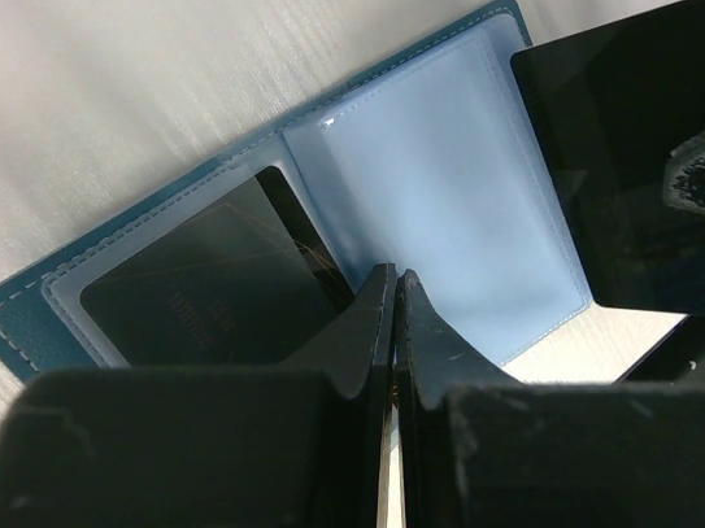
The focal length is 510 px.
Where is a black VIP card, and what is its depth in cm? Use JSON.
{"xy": [243, 282], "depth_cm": 13.1}
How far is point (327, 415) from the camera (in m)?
0.037
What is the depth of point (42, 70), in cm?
11.4
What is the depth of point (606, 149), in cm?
13.3
